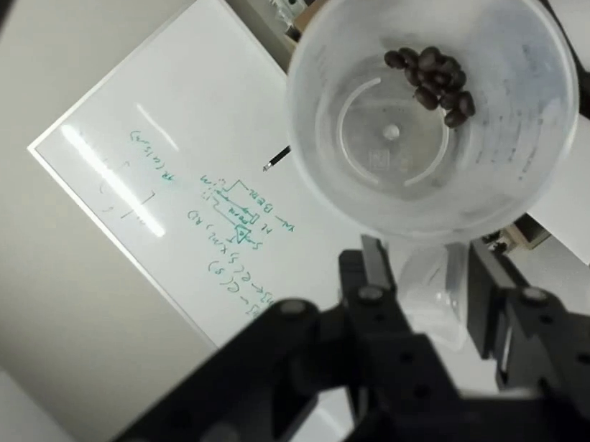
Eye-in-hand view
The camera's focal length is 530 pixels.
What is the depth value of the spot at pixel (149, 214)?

Looks like 259.7 cm.

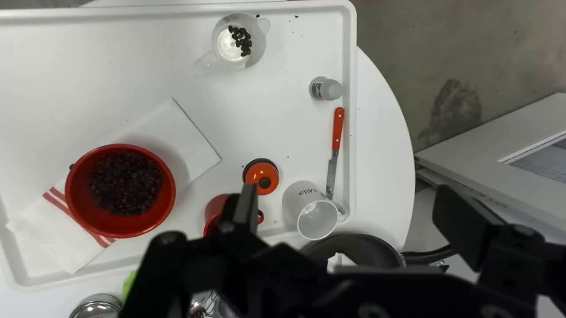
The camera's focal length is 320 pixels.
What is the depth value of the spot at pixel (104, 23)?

Looks like 50.4 cm.

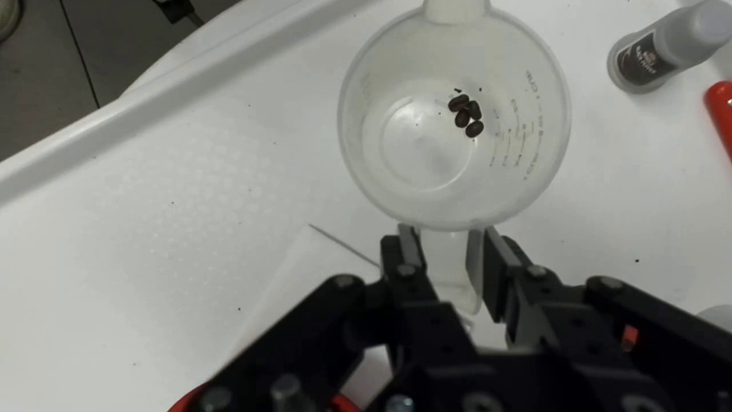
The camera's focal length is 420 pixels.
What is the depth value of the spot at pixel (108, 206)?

Looks like 32.6 cm.

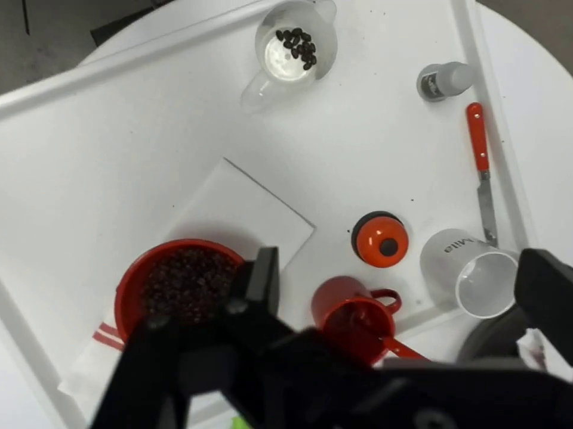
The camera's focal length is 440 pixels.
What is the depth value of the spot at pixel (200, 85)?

Looks like 50.7 cm.

